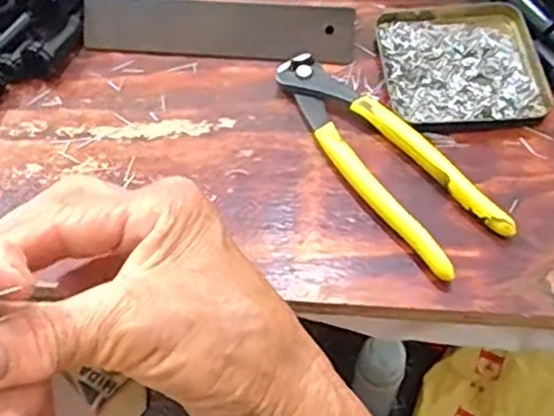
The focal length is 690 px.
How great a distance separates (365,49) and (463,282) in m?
0.18

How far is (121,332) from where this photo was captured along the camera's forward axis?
0.715 feet

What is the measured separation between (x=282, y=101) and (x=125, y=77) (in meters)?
0.10

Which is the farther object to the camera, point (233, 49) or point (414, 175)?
point (233, 49)

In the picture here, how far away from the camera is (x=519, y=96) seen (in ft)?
1.37

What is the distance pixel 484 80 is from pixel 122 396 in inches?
30.95

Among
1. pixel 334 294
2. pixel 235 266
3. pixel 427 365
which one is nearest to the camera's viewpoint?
pixel 235 266

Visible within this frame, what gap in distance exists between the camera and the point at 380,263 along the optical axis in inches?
14.47

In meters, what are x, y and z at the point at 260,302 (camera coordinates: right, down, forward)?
(-0.006, 0.032, 0.238)

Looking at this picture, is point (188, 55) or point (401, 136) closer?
point (401, 136)

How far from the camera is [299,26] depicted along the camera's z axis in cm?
44.0

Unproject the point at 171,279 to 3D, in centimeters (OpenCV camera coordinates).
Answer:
(-3.6, 2.4, 23.4)

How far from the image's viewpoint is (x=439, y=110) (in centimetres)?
41.3

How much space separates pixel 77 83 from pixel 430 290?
0.835 ft

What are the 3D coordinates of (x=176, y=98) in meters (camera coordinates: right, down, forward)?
(-0.063, -0.069, 0.430)

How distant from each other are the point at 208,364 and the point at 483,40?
31.3 centimetres

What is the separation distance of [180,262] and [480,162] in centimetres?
22.5

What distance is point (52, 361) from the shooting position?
21.7 centimetres

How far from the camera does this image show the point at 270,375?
231mm

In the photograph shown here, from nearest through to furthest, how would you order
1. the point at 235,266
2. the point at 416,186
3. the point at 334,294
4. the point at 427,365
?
the point at 235,266
the point at 334,294
the point at 416,186
the point at 427,365

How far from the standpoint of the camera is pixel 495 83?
426 mm

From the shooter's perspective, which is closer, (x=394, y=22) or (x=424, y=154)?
(x=424, y=154)

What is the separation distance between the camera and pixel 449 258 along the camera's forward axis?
1.174 ft
